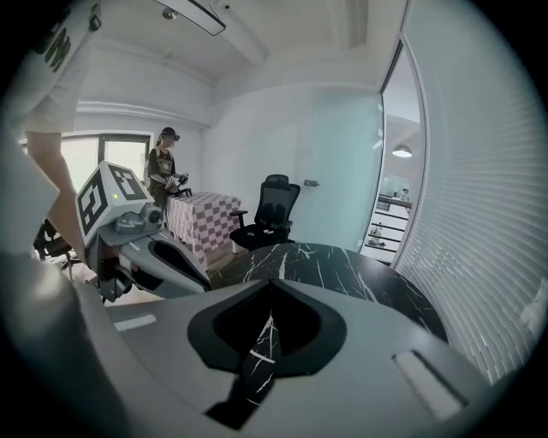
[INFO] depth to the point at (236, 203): 159 cm
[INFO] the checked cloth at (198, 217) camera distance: 114 cm
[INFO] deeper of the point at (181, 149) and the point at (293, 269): the point at (181, 149)
